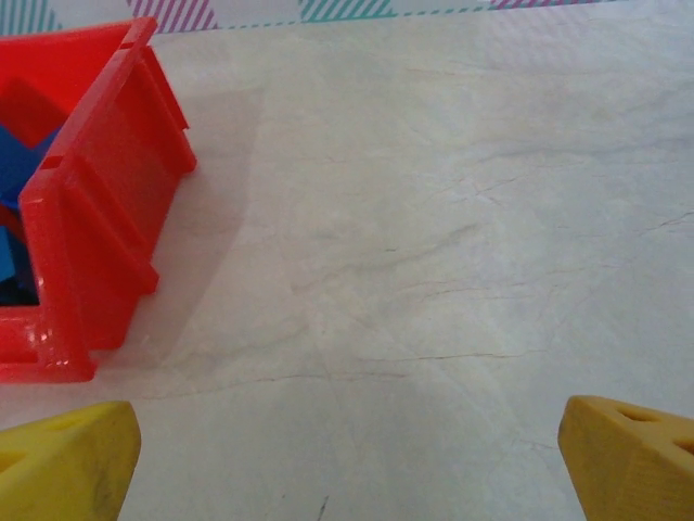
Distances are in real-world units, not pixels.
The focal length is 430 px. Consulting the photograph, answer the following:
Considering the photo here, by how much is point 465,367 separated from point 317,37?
0.314 m

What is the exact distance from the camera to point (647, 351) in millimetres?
159

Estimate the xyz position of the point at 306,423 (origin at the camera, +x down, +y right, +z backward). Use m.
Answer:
(0.060, -0.013, -0.158)

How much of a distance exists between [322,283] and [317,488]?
86mm

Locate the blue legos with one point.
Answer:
[13,175]

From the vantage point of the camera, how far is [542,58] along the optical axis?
0.981 feet

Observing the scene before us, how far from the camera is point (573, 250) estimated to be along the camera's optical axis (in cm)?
19.3

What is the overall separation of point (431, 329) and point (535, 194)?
97 millimetres

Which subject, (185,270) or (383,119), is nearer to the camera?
(185,270)

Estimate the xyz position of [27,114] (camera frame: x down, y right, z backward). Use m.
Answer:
(-0.082, -0.176, -0.236)

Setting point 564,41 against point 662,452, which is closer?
point 662,452

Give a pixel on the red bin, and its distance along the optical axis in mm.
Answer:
(103, 232), 164 mm

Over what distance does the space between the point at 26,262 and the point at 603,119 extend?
31.4 cm

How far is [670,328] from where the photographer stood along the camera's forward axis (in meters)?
0.164

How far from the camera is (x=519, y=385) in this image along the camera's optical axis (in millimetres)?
157

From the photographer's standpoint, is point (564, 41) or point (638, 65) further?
point (564, 41)

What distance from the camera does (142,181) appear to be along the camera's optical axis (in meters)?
0.207

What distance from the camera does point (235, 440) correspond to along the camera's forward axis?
15.8 centimetres

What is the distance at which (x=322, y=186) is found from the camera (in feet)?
0.791
